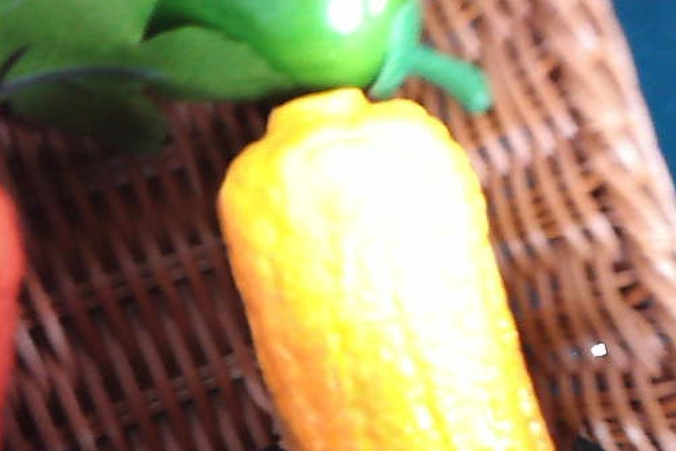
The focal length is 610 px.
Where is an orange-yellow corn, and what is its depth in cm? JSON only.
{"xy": [392, 365], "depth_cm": 9.5}
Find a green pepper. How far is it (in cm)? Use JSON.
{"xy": [313, 22], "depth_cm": 9.9}
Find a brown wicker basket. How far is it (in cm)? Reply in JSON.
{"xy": [621, 299], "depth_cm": 11.8}
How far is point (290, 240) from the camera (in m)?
0.093
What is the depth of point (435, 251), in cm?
9.6
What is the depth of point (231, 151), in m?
0.134
